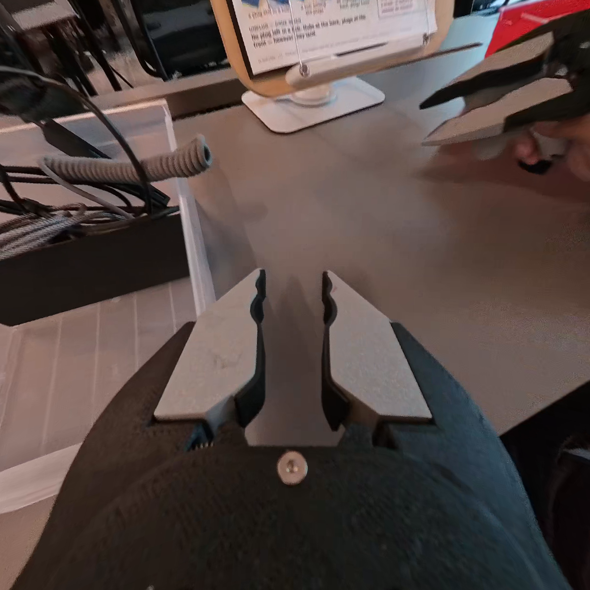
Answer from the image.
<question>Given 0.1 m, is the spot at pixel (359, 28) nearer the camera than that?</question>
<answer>No.</answer>
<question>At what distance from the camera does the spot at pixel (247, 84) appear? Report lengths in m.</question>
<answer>0.295 m.</answer>
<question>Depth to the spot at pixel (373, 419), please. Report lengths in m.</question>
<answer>0.063 m.</answer>
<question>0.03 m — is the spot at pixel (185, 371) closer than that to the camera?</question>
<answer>No.</answer>
